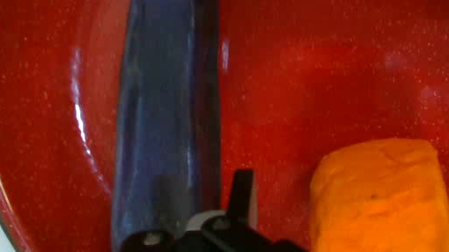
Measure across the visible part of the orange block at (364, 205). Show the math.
True size ≈ 4.7 cm
Opposite edges: (310, 209), (448, 200)
Apparent size = sqrt((448 - 310)^2 + (209 - 200)^2) = 138 px
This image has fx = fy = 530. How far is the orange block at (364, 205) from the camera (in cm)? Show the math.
Depth = focal length * true size / apparent size = 530 * 4.7 / 138 = 18.1 cm
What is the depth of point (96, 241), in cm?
23.6
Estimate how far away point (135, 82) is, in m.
0.201
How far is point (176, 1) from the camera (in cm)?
19.9
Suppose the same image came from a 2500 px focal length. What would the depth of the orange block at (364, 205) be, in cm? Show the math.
Depth = focal length * true size / apparent size = 2500 * 4.7 / 138 = 85.1 cm
